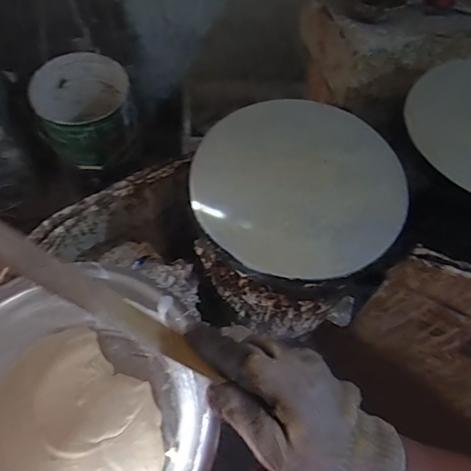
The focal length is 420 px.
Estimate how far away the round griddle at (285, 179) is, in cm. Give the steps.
Edge pixels: (188, 190), (408, 190)
Real size ≈ 39.2 cm
Size in pixels = 408 - 188 = 220 px
Depth = focal length × real size / size in pixels = 420 × 39.2 / 220 = 74.8 cm
